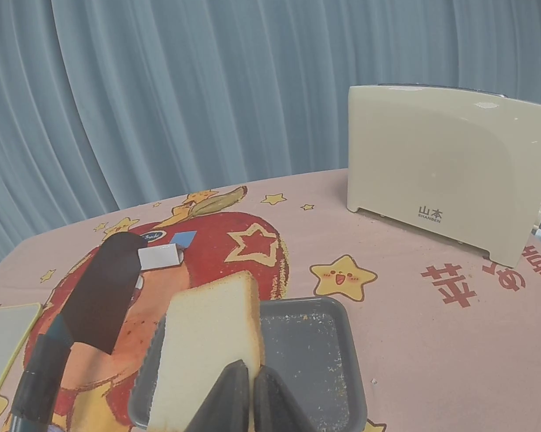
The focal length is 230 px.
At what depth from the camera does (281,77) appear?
31.09 inches

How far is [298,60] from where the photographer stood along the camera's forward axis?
0.77 m

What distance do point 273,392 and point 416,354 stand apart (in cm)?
12.9

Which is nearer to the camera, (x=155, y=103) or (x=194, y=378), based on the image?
(x=194, y=378)

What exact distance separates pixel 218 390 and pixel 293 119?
36.40 inches

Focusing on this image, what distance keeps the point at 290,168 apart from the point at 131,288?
0.82 meters

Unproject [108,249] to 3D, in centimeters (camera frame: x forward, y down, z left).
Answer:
(20.7, 3.1, 17.3)

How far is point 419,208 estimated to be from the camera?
0.764 feet

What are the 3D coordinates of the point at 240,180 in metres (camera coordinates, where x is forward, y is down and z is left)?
(0.982, -0.156, 0.126)

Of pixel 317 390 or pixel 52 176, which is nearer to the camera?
pixel 317 390

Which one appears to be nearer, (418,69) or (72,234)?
(72,234)

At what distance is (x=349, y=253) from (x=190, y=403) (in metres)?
0.21

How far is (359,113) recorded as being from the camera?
0.787ft

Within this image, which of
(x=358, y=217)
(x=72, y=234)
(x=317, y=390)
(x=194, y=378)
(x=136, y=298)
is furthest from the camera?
(x=72, y=234)

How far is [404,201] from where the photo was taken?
0.799 ft

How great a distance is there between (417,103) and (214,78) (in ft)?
2.62

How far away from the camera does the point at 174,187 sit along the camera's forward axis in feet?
3.31

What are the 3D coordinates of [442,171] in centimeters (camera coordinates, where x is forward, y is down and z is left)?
(19.8, -4.9, -17.0)

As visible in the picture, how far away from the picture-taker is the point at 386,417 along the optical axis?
0.10 meters

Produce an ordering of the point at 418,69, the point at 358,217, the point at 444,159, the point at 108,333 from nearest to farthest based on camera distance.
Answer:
the point at 108,333
the point at 444,159
the point at 358,217
the point at 418,69

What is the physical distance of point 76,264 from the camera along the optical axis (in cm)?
30.9

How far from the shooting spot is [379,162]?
0.816ft

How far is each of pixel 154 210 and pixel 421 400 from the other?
49.3cm
